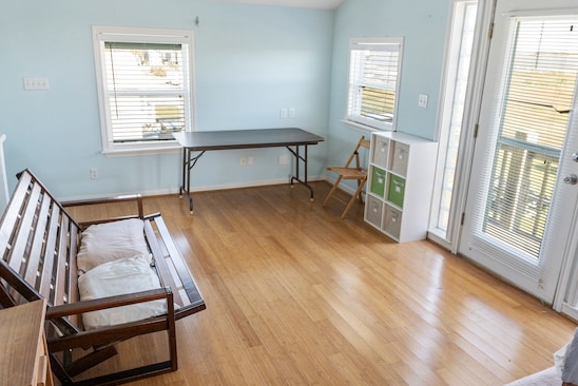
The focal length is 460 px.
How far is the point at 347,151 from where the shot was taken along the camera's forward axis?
5369 mm

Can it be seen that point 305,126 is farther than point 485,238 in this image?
Yes

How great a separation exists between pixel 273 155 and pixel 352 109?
1.08 meters

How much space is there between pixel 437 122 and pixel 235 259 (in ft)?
6.68

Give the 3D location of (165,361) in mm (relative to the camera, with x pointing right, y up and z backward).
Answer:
(-655, -890, -2410)

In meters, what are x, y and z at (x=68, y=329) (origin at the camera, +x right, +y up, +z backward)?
(-0.98, -0.61, -2.03)

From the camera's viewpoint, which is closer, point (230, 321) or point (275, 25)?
point (230, 321)

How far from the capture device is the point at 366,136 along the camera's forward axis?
494cm

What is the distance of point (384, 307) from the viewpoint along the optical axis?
9.78 feet

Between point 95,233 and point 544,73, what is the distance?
3.03 metres

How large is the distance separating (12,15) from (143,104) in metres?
1.36

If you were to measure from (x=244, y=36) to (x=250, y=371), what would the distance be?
3728mm

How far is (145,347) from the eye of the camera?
2.53 meters

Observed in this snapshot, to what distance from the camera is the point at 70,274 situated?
7.94 feet

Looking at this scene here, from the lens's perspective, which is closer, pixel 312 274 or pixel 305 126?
pixel 312 274

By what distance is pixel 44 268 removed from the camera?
2.15 metres

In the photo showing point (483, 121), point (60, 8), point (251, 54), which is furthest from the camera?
point (251, 54)

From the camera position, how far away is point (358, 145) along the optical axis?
190 inches

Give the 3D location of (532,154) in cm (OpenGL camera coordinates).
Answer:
(164, 26, -308)

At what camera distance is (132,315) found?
7.16 feet

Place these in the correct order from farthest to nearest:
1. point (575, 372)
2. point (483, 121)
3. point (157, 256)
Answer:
point (483, 121) → point (157, 256) → point (575, 372)

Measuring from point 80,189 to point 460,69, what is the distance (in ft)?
12.6

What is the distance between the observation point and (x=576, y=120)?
108 inches
